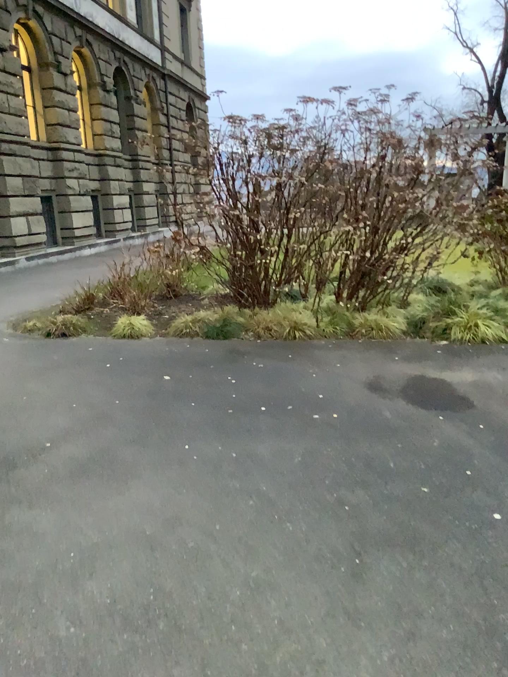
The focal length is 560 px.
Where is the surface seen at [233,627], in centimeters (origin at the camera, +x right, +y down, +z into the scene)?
(-7, 110, 208)

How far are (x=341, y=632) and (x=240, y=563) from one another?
55 cm

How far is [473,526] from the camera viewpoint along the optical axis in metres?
2.73

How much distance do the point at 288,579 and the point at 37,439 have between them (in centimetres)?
213

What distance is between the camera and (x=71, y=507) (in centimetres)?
290

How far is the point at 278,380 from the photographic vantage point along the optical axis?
15.8 feet

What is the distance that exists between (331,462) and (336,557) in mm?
913

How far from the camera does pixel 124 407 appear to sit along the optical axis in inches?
167

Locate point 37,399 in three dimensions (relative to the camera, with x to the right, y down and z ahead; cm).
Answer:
(-171, 54, 443)

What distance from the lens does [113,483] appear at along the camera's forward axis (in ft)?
10.3

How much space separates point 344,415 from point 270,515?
4.71ft

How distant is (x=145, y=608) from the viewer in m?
2.18

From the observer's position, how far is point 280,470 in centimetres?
327

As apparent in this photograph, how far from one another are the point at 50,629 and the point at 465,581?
165 centimetres

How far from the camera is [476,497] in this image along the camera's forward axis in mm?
2992

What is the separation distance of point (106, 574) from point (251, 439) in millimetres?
1492

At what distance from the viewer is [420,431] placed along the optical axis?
149 inches

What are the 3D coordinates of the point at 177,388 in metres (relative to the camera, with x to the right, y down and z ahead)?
(-0.63, 0.48, 4.65)
